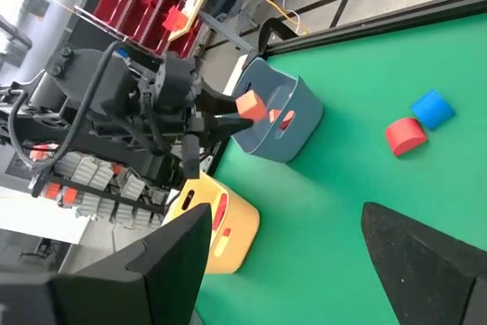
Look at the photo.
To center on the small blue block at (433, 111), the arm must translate right.
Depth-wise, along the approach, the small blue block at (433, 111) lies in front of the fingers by 208 millimeters.
